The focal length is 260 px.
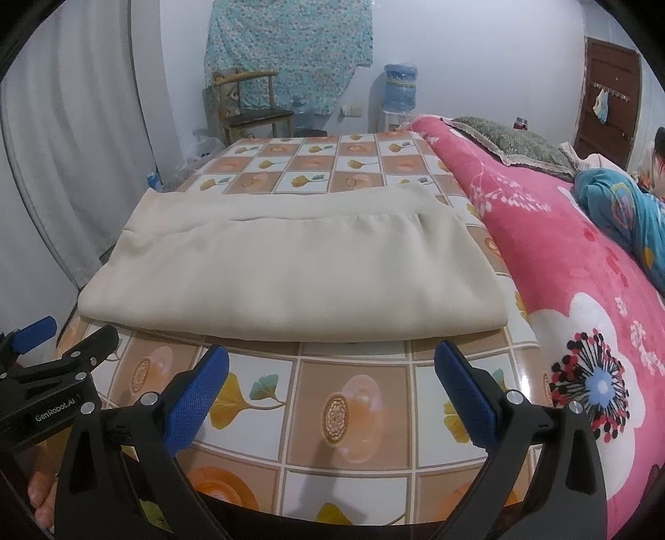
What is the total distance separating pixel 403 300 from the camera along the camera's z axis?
0.212 meters

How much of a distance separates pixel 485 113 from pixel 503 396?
2.417 m

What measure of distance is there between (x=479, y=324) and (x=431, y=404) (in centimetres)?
8.3

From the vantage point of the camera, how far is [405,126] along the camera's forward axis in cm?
73.9

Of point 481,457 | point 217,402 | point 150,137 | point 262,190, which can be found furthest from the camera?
point 150,137

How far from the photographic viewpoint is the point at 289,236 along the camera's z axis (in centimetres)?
26.6

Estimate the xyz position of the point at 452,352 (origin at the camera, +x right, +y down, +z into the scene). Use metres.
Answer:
(0.052, 0.032, 0.095)

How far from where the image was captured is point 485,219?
0.349 meters

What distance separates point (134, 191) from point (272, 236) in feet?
5.326

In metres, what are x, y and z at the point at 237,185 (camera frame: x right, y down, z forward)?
(-0.179, -0.175, 0.461)

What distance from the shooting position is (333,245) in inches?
10.19

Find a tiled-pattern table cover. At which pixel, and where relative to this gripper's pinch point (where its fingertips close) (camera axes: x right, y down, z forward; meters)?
(353, 407), offset (0.019, 0.071, 0.059)

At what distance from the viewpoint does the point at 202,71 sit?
140.2 centimetres

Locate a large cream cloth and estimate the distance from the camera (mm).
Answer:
(290,273), 235 mm

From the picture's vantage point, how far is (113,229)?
1.126 m

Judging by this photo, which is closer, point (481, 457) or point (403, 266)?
point (481, 457)

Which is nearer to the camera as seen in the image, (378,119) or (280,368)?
(280,368)

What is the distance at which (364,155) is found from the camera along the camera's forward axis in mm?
548

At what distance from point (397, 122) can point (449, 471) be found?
201.4cm

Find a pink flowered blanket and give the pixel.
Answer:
(582, 290)
